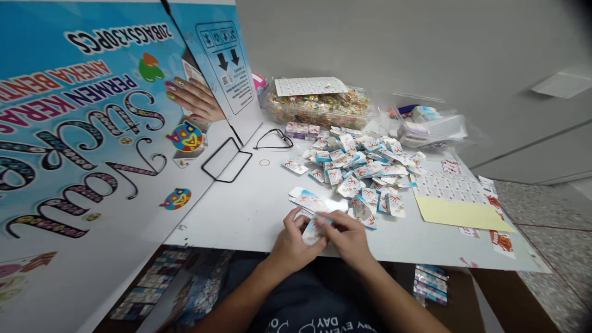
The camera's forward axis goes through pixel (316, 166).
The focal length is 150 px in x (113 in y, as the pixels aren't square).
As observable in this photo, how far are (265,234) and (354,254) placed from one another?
20.1cm

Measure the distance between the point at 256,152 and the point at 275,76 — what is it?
53.9cm

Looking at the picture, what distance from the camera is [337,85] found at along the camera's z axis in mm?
570

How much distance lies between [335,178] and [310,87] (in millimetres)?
473

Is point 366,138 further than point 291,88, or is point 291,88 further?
point 291,88

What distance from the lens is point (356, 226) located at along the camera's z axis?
27.2 centimetres

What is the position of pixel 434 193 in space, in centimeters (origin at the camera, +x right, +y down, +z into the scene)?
(40.2, 12.0, 49.5)

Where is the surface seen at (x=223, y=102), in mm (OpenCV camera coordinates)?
(-224, -207, 356)

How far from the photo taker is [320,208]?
1.281ft

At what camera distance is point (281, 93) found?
1.728 ft

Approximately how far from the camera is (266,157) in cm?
49.1

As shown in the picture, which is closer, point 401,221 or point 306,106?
point 401,221

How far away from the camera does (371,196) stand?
407 mm

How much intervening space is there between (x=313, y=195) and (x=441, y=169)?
1.781ft

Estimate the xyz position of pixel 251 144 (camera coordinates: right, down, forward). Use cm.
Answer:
(-22.8, -10.3, 51.7)

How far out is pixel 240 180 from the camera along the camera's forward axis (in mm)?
421

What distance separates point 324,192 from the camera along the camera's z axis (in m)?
0.438

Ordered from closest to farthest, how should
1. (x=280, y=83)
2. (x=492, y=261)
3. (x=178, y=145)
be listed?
(x=178, y=145), (x=492, y=261), (x=280, y=83)

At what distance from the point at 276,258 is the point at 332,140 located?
42.0 centimetres

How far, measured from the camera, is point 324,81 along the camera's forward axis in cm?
59.1

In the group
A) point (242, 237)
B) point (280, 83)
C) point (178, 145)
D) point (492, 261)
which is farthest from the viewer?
point (280, 83)

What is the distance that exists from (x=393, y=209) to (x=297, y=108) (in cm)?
54.0

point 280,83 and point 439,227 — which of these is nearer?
point 439,227
